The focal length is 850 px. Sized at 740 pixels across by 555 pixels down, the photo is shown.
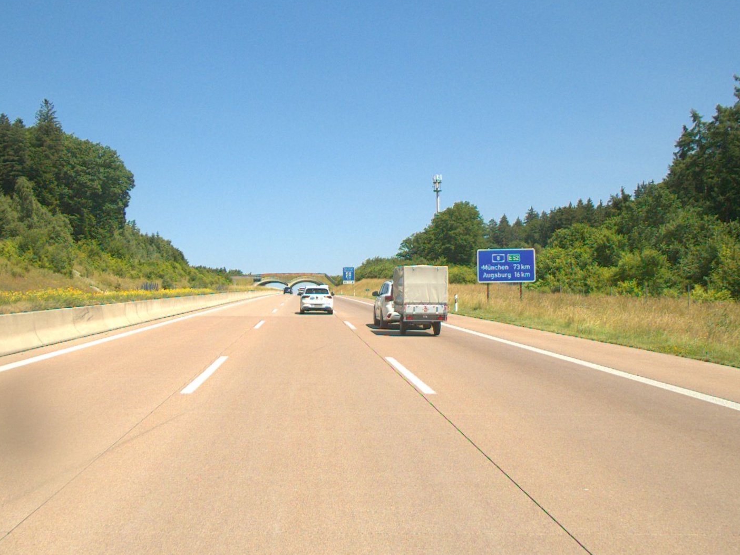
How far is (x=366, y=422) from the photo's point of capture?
379 inches

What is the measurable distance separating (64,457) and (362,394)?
5.30 metres

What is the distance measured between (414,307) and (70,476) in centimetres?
1837

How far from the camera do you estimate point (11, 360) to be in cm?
1662

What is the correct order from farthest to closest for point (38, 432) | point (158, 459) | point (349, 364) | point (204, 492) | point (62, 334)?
point (62, 334) > point (349, 364) > point (38, 432) > point (158, 459) > point (204, 492)

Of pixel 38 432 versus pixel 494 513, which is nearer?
pixel 494 513

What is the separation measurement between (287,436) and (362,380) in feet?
17.2

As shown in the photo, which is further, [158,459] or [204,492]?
[158,459]

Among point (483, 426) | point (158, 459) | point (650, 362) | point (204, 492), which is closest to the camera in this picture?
point (204, 492)

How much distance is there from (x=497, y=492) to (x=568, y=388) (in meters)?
6.88

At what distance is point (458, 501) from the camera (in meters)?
6.18

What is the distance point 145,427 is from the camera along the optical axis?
9.03m

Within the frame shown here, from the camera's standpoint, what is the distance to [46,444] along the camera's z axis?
8071mm

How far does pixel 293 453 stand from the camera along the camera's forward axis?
7.78 metres

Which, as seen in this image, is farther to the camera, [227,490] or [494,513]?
[227,490]

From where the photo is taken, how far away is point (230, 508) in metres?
5.83

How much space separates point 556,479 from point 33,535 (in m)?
4.02

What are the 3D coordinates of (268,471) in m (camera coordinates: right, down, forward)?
(-0.84, 1.54, 7.03)

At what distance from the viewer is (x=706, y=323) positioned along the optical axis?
2562 cm

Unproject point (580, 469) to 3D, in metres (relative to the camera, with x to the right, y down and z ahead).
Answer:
(1.77, 1.54, 7.27)

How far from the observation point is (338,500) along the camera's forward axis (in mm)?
6063

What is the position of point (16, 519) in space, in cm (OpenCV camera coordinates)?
(-230, 151, 543)

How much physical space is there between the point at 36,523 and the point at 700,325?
76.2 feet
